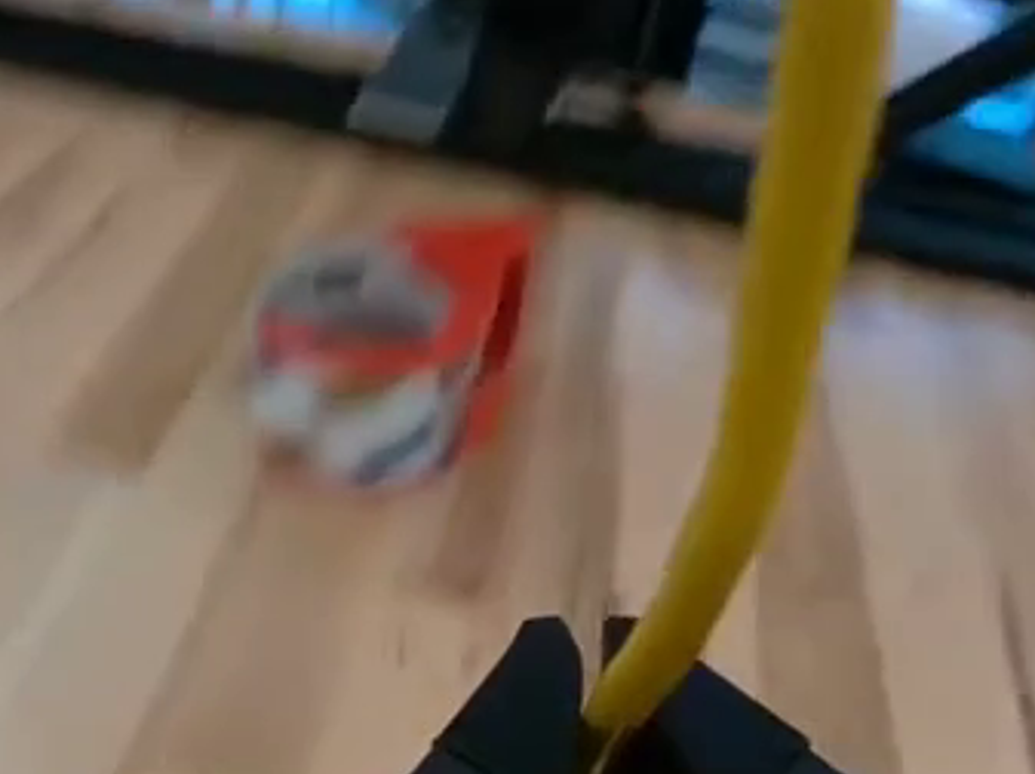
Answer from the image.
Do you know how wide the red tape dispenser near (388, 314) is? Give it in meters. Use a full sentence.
The width across the red tape dispenser near (388, 314) works out to 0.091 meters.
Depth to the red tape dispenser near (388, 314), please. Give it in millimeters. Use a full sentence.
The z-distance from the camera to the red tape dispenser near (388, 314) is 388 millimeters.
